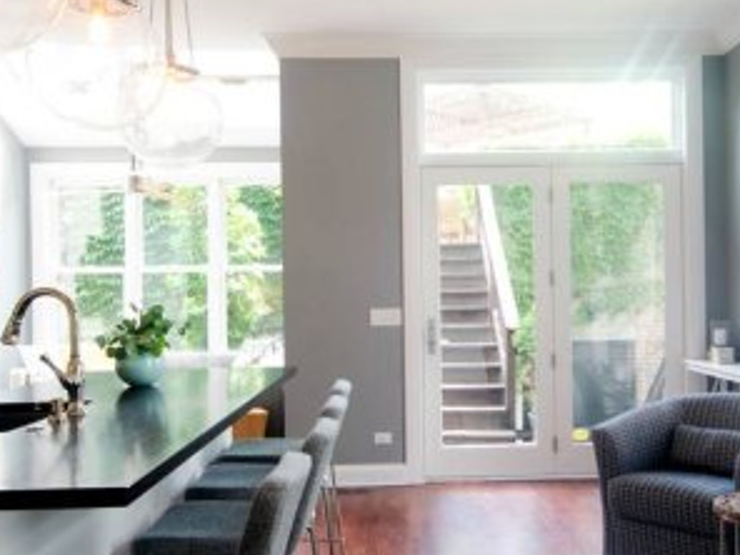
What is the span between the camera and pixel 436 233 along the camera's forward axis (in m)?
5.98

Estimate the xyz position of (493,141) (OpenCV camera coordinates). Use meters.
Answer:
(0.84, -0.91, 6.06)

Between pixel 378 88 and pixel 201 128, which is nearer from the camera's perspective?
pixel 201 128

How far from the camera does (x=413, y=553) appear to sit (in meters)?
4.35

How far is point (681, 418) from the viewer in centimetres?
397

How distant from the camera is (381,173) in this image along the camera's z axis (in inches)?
233

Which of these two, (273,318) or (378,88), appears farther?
(273,318)

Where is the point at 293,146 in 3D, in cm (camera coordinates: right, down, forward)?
(-48, -84, 596)

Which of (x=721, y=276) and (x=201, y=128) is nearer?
(x=201, y=128)

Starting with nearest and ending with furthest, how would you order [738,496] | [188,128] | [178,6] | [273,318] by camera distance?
[738,496]
[188,128]
[178,6]
[273,318]

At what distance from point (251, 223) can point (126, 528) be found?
6.15m

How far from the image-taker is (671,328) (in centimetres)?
587

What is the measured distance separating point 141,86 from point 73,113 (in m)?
0.26

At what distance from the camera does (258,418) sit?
7128 millimetres

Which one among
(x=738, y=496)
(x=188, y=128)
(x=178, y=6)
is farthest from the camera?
(x=178, y=6)

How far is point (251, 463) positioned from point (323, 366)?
8.05 ft

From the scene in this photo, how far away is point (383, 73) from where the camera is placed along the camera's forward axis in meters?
5.96

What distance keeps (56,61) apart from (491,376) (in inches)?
142

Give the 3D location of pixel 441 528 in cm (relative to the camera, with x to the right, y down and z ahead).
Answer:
(39, 134, 480)

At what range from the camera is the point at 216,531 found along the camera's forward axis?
2.59m

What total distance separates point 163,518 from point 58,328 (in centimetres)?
647

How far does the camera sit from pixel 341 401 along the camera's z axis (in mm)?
2941

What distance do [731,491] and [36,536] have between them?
2.46 metres
